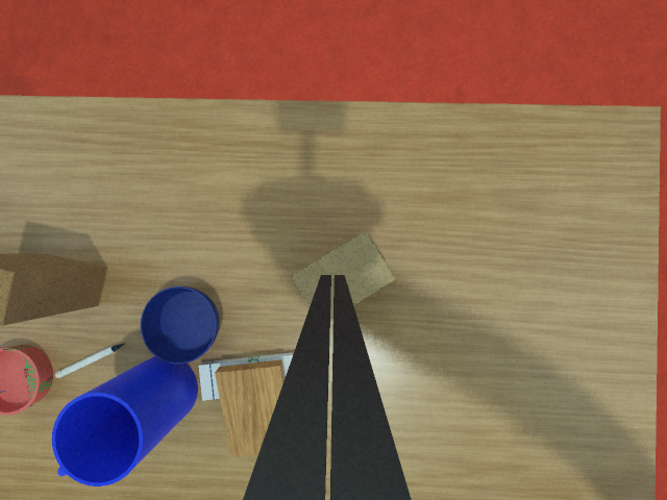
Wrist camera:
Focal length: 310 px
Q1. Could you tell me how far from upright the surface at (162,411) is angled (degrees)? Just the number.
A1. 0

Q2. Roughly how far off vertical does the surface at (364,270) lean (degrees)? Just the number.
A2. 90

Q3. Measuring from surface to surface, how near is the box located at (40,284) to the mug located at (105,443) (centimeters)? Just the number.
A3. 8.3

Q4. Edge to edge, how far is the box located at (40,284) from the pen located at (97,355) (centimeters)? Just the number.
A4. 4.8

